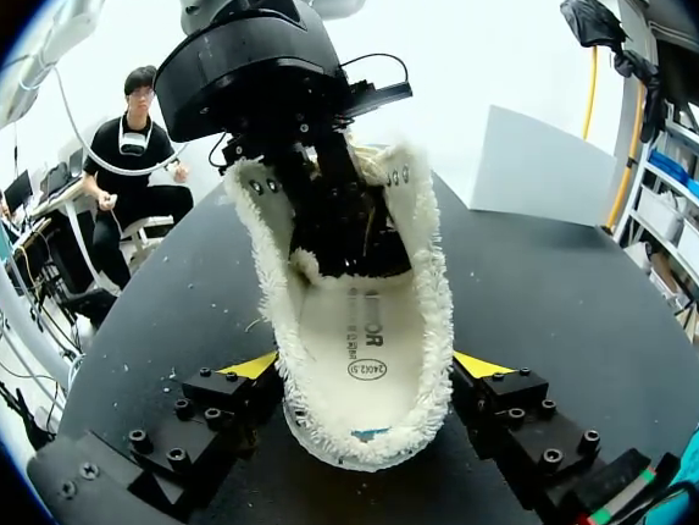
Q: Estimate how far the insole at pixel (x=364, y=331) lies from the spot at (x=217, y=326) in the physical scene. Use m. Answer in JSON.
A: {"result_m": 0.097}
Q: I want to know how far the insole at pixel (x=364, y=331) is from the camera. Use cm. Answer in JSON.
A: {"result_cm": 13.0}
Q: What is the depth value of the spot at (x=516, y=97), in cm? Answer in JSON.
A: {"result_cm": 106.0}
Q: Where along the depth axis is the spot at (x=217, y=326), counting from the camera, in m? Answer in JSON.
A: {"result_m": 0.150}
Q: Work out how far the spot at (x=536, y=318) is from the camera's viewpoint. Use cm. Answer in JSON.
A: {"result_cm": 15.4}
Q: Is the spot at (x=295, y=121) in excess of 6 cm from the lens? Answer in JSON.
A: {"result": true}
